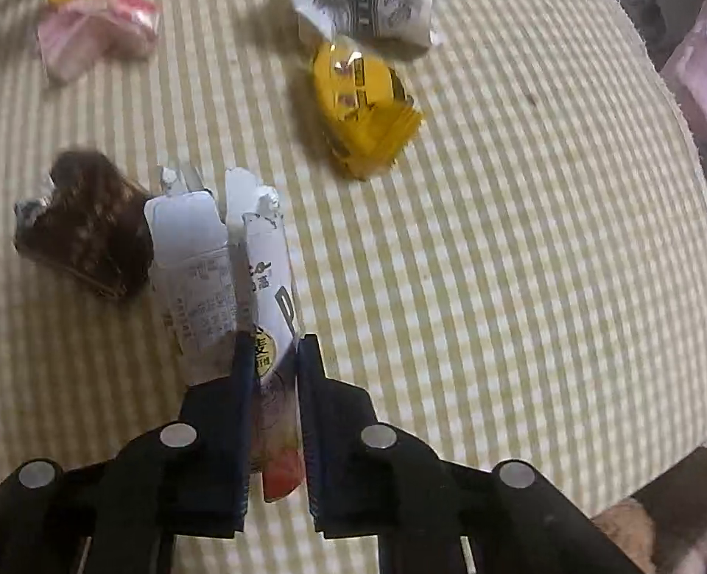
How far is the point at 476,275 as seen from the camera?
0.644 ft

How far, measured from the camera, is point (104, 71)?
19.2cm

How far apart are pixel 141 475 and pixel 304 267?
0.13m

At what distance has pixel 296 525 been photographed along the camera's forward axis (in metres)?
0.17

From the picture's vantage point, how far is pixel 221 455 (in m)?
0.08

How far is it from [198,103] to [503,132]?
0.499ft

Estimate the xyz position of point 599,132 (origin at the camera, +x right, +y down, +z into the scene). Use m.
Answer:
(0.143, -0.081, 0.218)

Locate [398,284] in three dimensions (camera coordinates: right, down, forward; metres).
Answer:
(0.019, -0.001, 0.191)

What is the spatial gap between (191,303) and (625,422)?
8.34 inches

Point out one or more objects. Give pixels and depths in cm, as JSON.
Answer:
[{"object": "yellow checked cloth", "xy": [493, 222], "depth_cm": 20.2}, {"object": "pink wrapper", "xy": [96, 27], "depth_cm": 16.8}, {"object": "torn white carton", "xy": [221, 274], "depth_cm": 11.5}, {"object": "brown wrapper", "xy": [92, 226], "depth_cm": 15.1}, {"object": "yellow packet", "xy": [361, 104], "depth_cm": 17.3}]

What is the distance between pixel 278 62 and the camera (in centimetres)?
20.3

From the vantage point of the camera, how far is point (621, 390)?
0.645ft

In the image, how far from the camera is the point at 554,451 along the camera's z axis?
0.19 metres

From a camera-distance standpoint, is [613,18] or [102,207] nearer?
[102,207]

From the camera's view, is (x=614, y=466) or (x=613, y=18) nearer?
(x=614, y=466)

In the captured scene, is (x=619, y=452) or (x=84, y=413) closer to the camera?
(x=84, y=413)

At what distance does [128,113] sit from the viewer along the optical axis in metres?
0.19

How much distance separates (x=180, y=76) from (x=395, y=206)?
4.91 inches
